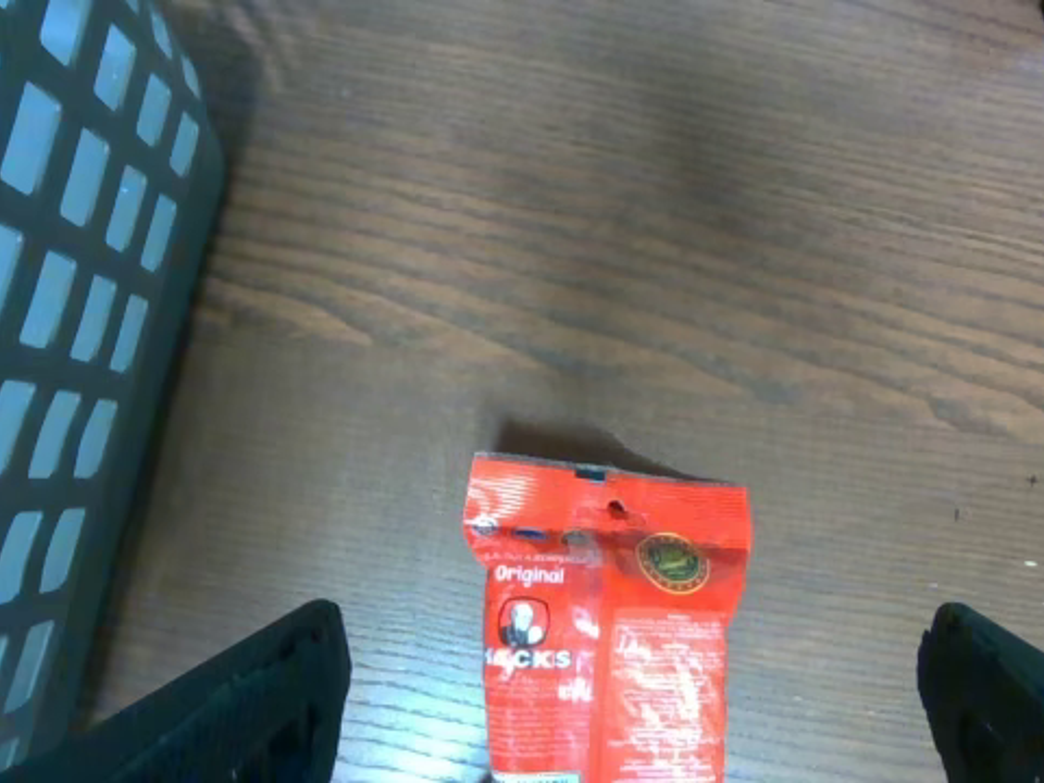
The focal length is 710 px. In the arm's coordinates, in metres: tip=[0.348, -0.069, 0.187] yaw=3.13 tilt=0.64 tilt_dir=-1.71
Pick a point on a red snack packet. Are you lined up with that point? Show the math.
Red snack packet: pixel (612, 551)
Where the gripper would land if lowered straight down: (582, 566)
Gap right in the image ≈ 0.011 m
Gap up in the image ≈ 0.005 m
Image right, in the arm's axes = (cos(yaw), sin(yaw)) = (cos(3.13), sin(3.13)) = (-1.000, 0.012)
Image up, in the arm's axes = (-sin(yaw), cos(yaw)) = (-0.012, -1.000)
Move = gap right × image right + gap up × image up = 0.011 × (-1.000, 0.012) + 0.005 × (-0.012, -1.000) = (-0.011, -0.005) m
Goal = tip + move = (0.348, -0.069) + (-0.011, -0.005) = (0.337, -0.074) m
Length of the move = √((-0.011)² + (-0.005)²) = 0.012 m
Lined up (within 0.02 m)? 0.012 < 0.02, so yes
